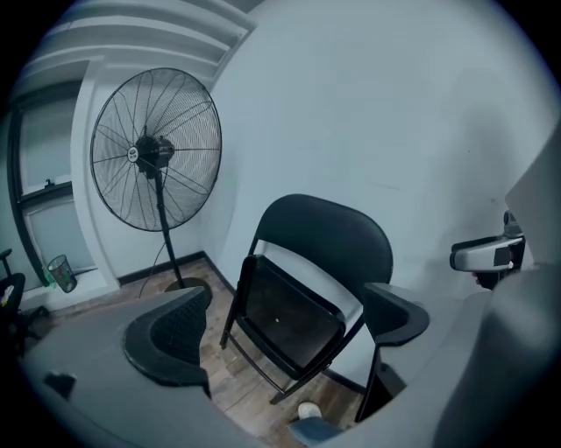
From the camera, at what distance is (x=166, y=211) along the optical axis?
0.591m

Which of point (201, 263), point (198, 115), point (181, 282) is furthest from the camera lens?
point (201, 263)

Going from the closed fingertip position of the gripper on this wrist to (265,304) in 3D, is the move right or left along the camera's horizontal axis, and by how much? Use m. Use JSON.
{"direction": "left", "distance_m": 0.079}

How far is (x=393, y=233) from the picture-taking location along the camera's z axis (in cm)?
27.9

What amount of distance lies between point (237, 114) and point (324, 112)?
511 millimetres

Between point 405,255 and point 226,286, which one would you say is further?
point 226,286

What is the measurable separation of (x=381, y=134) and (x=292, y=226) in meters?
0.358

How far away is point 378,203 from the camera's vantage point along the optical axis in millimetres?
291

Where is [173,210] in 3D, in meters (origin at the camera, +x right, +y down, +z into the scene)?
(-0.589, -0.069, 0.596)

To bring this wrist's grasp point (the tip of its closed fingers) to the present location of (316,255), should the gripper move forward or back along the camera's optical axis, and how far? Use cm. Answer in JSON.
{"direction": "forward", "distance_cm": 25.9}

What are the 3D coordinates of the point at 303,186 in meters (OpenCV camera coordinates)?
(0.066, -0.119, 0.421)

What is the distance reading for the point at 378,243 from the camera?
276mm

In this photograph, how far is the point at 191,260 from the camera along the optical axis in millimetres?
1230

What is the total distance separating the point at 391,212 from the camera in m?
0.274

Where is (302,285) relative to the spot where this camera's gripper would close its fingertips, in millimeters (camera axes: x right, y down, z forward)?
(49, 131, 258)

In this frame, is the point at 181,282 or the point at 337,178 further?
the point at 181,282

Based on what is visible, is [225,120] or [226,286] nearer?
[225,120]

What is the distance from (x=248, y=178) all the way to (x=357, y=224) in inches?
19.64

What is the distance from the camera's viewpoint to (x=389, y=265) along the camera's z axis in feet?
0.840

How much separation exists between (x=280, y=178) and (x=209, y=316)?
1.030 m

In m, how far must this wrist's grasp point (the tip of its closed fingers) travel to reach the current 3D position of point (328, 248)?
0.264

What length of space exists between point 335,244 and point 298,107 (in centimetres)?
46.5

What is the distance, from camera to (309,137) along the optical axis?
0.372 meters

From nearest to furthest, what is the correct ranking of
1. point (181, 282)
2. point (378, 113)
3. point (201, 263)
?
1. point (378, 113)
2. point (181, 282)
3. point (201, 263)

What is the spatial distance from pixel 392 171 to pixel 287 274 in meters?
0.409

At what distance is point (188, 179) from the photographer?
0.577 meters

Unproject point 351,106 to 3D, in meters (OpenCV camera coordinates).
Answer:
(0.186, -0.324, 0.272)
